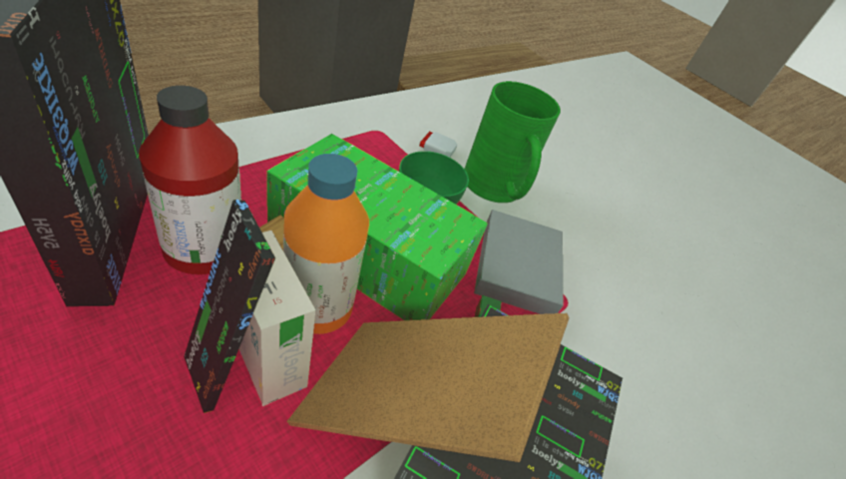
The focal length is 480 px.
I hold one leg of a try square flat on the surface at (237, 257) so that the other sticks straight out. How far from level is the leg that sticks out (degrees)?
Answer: 17 deg.
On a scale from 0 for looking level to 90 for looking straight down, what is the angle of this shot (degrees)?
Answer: 44 deg.
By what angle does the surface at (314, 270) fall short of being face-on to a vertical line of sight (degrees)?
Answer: 90 deg.
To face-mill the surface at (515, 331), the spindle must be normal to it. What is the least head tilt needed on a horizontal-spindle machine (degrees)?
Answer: 46 deg.
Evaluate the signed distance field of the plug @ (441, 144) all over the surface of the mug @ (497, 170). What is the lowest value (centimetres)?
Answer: 2.2 cm.
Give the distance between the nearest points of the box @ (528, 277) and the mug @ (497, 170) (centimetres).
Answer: 2.0 cm.
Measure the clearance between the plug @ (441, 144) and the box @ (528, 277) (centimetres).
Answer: 11.2 cm.
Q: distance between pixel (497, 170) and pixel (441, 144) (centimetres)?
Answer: 9.6 cm.
